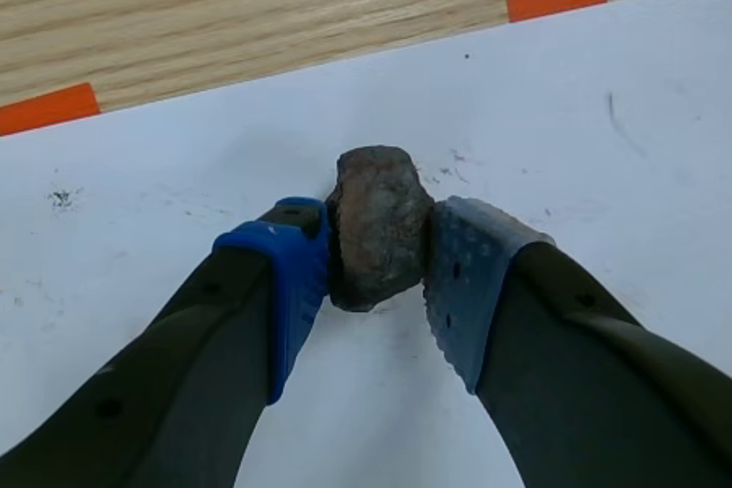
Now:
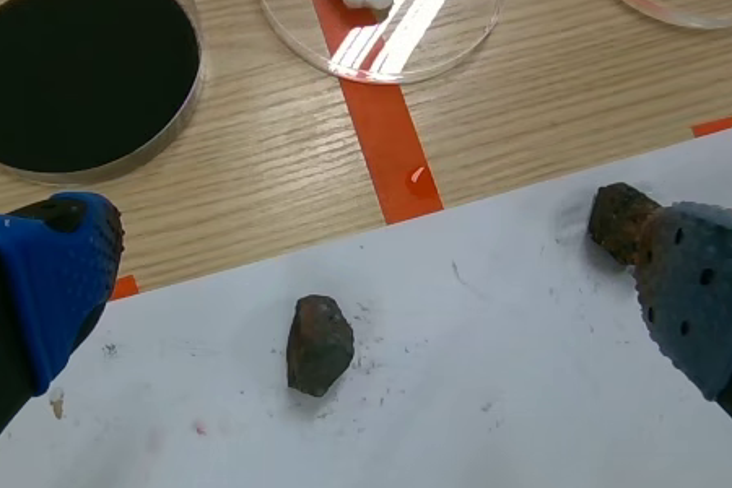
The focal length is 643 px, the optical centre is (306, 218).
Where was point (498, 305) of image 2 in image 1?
[663, 166]
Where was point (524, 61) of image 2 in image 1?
out of view
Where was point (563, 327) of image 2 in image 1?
out of view
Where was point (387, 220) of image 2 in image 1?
[512, 14]
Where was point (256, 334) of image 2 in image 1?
[285, 188]
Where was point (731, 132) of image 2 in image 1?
out of view
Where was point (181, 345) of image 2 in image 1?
[169, 198]
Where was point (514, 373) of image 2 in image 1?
[665, 269]
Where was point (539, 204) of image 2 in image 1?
out of view
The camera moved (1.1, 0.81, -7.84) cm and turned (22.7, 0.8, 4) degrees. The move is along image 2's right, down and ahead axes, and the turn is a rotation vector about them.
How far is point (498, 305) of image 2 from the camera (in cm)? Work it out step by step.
Match in image 1: (663, 166)
Lens distortion: small
With the camera's turn undone = (663, 166) rotated by (-22.7, -0.8, -4) degrees = (670, 401)
Parallax in x = 670 - 498 = 172 px
Pixels from centre = 670 - 306 = 364 px
Depth = (focal length × move right - pixels from centre × move ahead) / parallax = (643 × 1.1 - 364 × (-7.84)) / 172 = (707.3 - (-2853.76)) / 172 = 3561.06 / 172 = 20.7 cm
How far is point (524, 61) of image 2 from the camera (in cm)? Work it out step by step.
Match in image 1: out of view, so can't triangulate
Depth by eye ≈ 23.0 cm
